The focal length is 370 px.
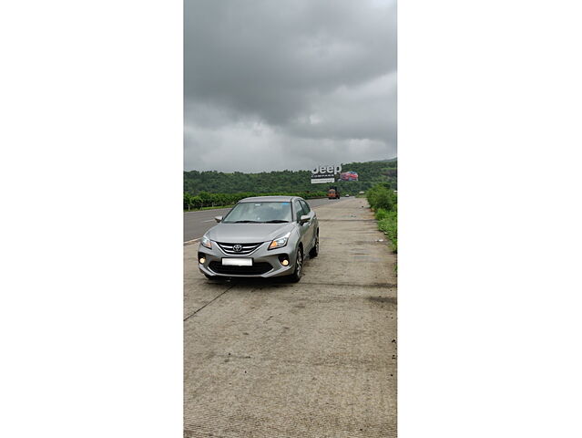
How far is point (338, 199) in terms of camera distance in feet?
225

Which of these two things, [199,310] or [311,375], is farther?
[199,310]

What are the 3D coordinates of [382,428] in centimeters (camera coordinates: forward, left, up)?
(211, -52, -119)

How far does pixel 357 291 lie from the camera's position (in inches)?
199

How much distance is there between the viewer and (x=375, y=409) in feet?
7.49

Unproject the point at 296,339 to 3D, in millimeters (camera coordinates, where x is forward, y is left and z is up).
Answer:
(3387, -50, -1101)

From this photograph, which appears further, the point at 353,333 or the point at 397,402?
the point at 353,333

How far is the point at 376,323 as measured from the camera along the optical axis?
12.4ft

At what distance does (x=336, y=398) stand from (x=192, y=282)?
375 centimetres

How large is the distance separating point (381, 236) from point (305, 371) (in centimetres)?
929

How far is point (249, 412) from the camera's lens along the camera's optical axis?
2257 mm

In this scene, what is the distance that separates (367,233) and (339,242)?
267 centimetres

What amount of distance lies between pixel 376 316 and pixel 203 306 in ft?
6.66

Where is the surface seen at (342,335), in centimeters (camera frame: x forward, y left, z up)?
(349, -49, -109)

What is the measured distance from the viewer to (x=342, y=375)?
2.70 metres

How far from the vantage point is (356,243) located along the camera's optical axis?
10.2 meters

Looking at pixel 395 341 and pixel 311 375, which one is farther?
pixel 395 341

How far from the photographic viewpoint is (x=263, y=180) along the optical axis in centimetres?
6699

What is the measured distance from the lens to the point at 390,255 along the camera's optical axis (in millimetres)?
8096

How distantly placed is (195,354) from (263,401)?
971 millimetres

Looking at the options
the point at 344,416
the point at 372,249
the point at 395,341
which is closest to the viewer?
the point at 344,416

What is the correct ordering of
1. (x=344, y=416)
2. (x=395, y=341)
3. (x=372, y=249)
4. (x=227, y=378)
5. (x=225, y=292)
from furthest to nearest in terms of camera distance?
1. (x=372, y=249)
2. (x=225, y=292)
3. (x=395, y=341)
4. (x=227, y=378)
5. (x=344, y=416)

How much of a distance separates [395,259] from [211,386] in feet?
18.4
